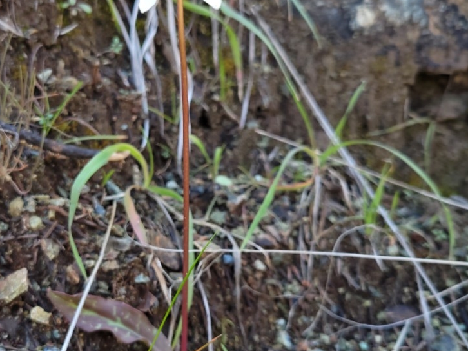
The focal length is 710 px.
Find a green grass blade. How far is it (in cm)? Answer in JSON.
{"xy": [87, 176], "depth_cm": 33.4}
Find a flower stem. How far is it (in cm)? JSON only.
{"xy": [187, 179], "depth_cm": 33.0}
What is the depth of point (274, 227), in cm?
43.0
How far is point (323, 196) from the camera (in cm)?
45.2
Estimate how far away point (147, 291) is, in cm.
36.5
